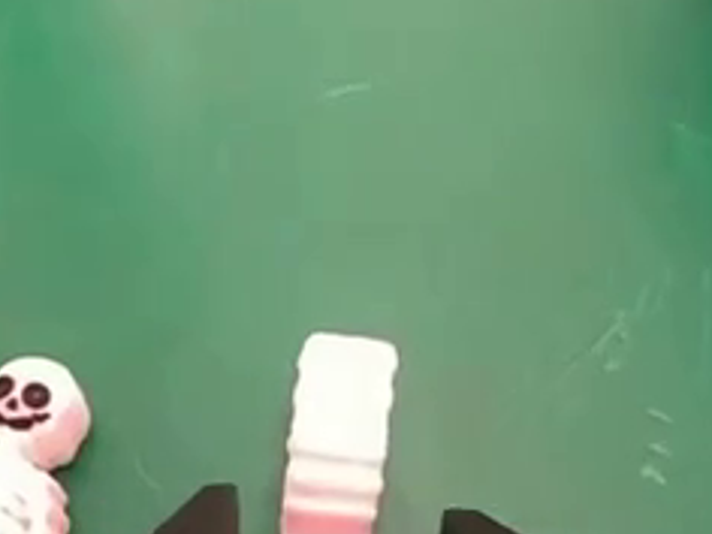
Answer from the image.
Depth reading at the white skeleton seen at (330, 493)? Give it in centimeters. 11
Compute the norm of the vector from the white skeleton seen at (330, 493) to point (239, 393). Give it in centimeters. 2
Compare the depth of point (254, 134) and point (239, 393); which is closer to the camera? point (239, 393)
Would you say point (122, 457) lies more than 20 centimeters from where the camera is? no
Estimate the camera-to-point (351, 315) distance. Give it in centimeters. 14
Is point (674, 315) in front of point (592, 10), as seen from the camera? yes
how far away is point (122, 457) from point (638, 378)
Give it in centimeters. 7
